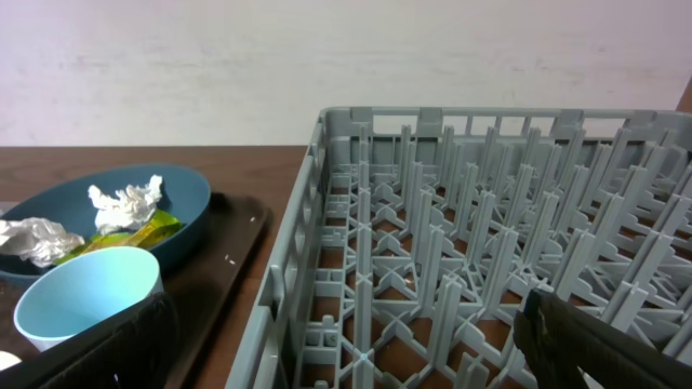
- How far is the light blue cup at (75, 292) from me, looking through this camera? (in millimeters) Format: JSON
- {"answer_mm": 235}
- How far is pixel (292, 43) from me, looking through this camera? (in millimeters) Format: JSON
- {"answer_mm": 538}
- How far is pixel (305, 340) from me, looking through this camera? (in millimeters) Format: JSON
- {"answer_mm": 263}
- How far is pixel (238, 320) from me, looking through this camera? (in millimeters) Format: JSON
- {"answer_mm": 299}
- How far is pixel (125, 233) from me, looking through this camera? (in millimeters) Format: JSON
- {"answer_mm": 373}
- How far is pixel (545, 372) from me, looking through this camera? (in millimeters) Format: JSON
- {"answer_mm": 85}
